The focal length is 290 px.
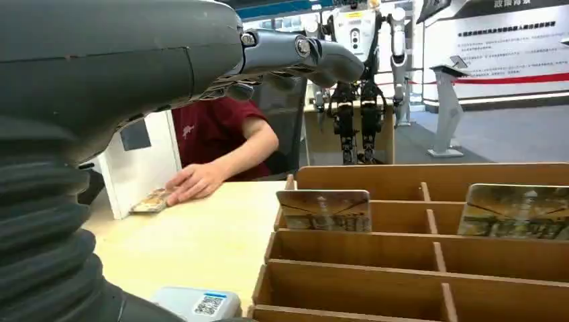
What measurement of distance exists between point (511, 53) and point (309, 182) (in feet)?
15.950

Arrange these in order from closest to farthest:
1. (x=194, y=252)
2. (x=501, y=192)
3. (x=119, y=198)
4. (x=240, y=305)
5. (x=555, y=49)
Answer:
(x=501, y=192) < (x=240, y=305) < (x=194, y=252) < (x=119, y=198) < (x=555, y=49)

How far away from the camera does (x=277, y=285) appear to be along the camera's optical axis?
17.2 centimetres

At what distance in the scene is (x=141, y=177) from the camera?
568 millimetres

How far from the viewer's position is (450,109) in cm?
255.9

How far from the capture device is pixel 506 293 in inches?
5.46

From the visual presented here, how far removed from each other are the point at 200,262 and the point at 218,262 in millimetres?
22

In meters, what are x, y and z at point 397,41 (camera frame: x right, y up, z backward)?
(0.646, 0.724, -1.702)

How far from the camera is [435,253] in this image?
0.158 meters

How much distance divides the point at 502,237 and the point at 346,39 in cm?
172.1

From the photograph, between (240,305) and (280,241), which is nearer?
(280,241)

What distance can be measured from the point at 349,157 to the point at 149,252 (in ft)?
5.954

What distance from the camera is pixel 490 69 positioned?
12.773 ft

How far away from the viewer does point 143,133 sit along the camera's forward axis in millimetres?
498

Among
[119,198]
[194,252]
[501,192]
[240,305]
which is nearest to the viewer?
[501,192]

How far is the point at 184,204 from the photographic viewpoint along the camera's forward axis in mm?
569

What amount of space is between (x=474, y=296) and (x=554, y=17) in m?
5.042

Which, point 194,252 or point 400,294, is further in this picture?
point 194,252

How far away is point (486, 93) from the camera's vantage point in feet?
13.094

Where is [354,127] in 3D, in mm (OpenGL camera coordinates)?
(462, 251, -2031)

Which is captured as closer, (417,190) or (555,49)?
(417,190)

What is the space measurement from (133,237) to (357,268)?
1.327 ft

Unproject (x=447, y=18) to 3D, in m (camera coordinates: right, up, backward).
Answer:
(2.153, 1.966, -3.873)
